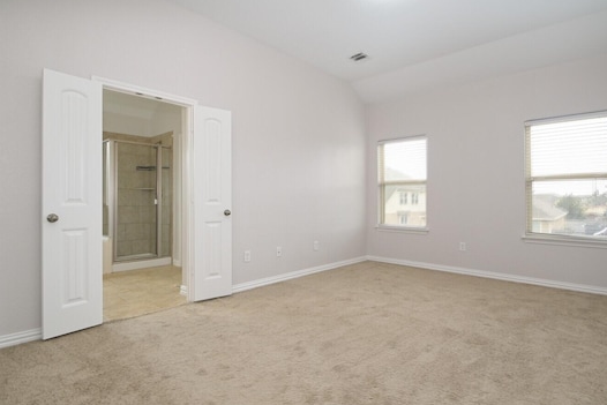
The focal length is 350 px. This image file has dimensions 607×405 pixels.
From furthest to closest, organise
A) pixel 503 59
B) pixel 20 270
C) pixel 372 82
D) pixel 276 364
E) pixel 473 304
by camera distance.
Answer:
1. pixel 372 82
2. pixel 503 59
3. pixel 473 304
4. pixel 20 270
5. pixel 276 364

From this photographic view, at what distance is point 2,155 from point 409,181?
15.4ft

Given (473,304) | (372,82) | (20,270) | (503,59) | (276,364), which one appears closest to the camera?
(276,364)

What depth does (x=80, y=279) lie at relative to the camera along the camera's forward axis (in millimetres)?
2844

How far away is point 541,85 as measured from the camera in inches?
159

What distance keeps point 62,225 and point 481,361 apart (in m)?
3.12

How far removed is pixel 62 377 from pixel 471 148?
15.8ft

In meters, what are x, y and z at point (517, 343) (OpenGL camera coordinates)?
(1.55, -1.02, -2.46)

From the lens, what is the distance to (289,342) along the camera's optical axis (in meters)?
2.58

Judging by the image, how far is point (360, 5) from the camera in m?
3.31

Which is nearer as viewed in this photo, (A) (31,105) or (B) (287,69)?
(A) (31,105)

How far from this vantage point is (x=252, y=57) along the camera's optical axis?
13.6 ft

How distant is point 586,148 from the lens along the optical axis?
3799mm

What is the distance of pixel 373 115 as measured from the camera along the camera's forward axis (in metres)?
5.76

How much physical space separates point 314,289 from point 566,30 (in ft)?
12.8

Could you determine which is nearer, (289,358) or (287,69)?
(289,358)

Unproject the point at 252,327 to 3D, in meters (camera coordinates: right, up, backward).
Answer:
(-0.41, -1.01, -2.89)

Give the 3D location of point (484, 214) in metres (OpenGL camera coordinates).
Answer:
(2.43, -0.15, -4.54)

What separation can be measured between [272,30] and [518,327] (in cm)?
380

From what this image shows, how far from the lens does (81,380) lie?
2.11 metres

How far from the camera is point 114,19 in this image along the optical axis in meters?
3.08

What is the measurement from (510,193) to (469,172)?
1.94 feet
